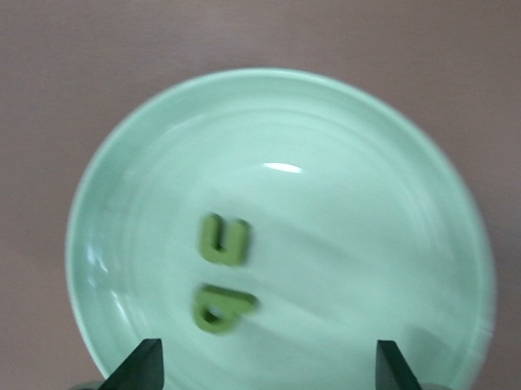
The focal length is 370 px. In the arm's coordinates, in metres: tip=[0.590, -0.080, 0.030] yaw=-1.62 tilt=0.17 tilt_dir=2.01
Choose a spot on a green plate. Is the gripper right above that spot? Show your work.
Green plate: at (411, 210)
Spot straight below the gripper: (281, 329)
Offset right in the picture ≈ 0.063 m
Offset up in the picture ≈ 0.065 m
Picture right, in the arm's axes = (cos(yaw), sin(yaw)) = (cos(-1.62), sin(-1.62)) = (-0.049, -0.999)
Picture up, in the arm's axes = (-sin(yaw), cos(yaw)) = (0.999, -0.049)
Move = offset right · picture right + offset up · picture up = 0.063 · (-0.049, -0.999) + 0.065 · (0.999, -0.049) = (0.062, -0.066) m
Goal = tip + move = (0.590, -0.080) + (0.062, -0.066) = (0.652, -0.146) m
Length of the move = √(0.062² + (-0.066)²) = 0.091 m
Lined up (within 0.02 m)? 0.091 ≥ 0.02, so no
